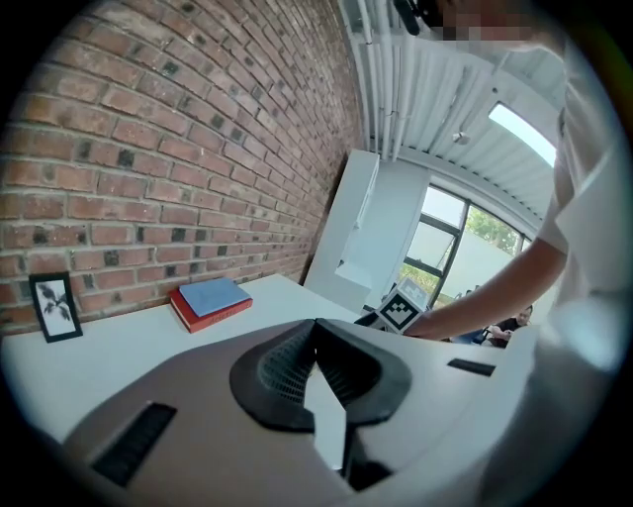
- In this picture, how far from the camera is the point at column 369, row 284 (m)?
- Depth: 1.381 m.
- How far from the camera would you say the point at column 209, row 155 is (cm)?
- The camera is 34.3 cm from the point at column 209, row 155.
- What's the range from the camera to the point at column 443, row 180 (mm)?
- About 2055 mm.
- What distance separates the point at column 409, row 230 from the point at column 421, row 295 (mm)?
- About 2465 mm, straight-line.
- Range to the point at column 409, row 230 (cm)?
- 225.2 cm.
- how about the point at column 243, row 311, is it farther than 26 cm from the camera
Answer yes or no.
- Yes.
